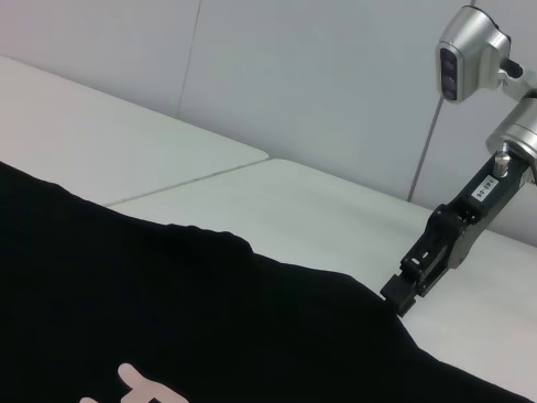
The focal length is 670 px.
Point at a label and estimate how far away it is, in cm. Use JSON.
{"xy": [489, 184], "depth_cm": 51.8}
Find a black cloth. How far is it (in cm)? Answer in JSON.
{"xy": [44, 289], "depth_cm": 44.2}
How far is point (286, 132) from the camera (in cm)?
94.5
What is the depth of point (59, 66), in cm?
107.8
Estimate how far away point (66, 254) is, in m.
0.49
